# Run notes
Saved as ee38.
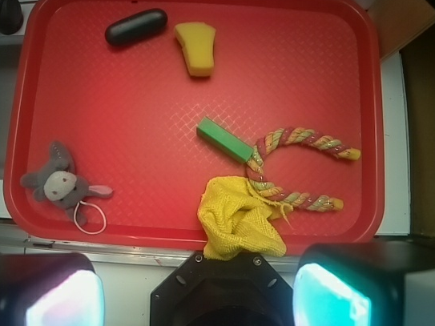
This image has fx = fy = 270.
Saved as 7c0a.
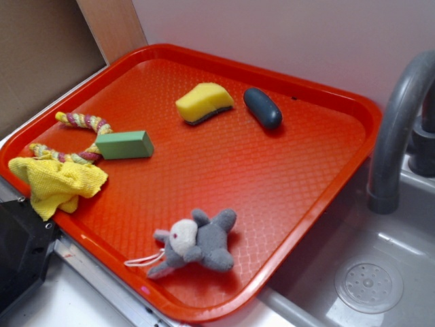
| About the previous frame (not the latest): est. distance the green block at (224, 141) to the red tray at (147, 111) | 10.0 cm |
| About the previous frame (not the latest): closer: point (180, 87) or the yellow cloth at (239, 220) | The yellow cloth at (239, 220) |
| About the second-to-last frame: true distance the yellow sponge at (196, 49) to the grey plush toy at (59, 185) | 20.2 cm |
